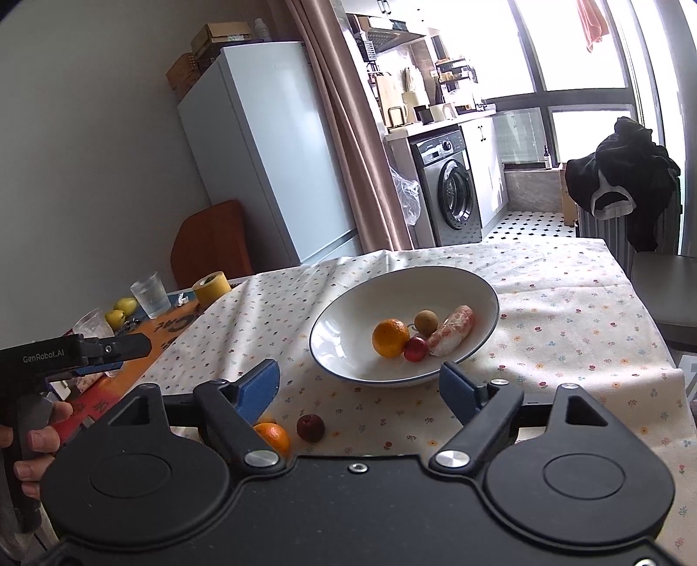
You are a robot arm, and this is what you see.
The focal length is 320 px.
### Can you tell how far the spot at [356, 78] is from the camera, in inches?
The camera is 45.6 inches from the spot at [356, 78].

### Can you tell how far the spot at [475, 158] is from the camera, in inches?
The camera is 80.8 inches from the spot at [475, 158].

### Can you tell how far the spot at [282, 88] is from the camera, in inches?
The camera is 40.0 inches from the spot at [282, 88].

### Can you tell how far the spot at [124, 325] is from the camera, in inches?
The camera is 28.5 inches from the spot at [124, 325].

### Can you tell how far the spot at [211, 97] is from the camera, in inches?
The camera is 38.7 inches from the spot at [211, 97].

